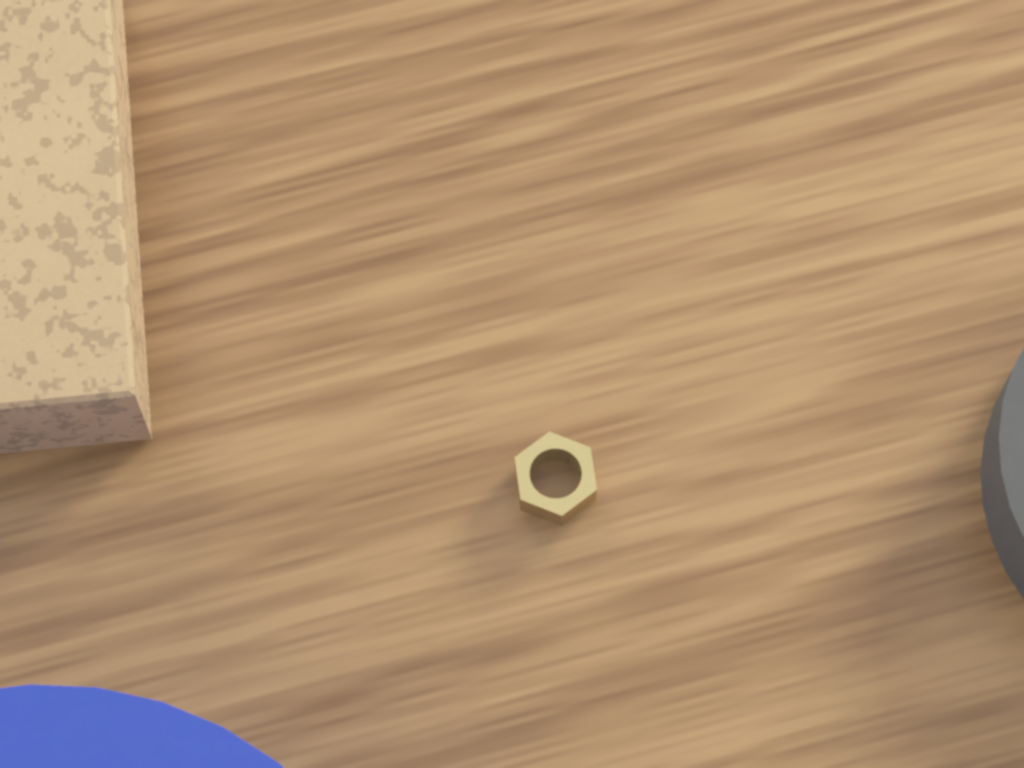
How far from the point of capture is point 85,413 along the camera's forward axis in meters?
0.467

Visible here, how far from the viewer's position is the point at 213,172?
499mm

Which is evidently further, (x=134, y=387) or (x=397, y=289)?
(x=397, y=289)

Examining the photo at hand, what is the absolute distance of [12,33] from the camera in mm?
481

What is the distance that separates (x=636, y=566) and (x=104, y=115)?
0.117 meters

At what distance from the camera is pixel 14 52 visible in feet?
1.574

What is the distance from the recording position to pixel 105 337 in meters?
0.464

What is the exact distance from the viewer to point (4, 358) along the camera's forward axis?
0.462 metres

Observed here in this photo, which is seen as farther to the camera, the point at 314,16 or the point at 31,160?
the point at 314,16

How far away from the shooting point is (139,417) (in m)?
0.471

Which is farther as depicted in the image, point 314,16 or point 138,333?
point 314,16

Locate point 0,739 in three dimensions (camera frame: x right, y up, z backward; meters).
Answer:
(-0.075, -0.052, -0.418)

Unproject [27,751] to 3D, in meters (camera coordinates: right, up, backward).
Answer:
(-0.071, -0.054, -0.418)

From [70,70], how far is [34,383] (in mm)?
56

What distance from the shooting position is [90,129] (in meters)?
0.475

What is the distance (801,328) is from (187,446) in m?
0.107
